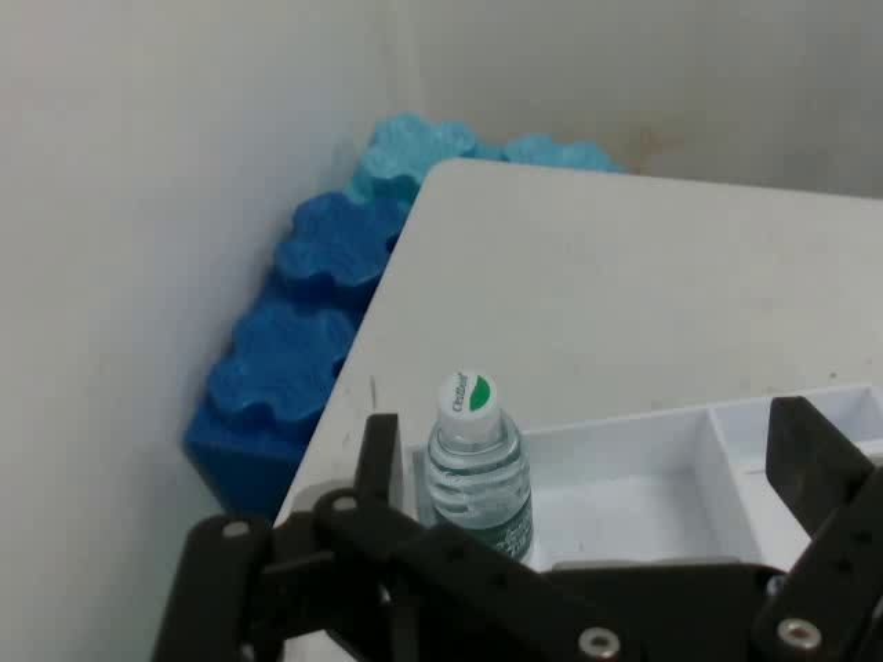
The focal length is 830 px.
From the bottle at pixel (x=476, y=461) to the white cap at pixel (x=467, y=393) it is 0.04 m.
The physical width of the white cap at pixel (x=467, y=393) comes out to 0.03 m.
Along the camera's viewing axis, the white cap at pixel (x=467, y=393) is 0.42 m out.
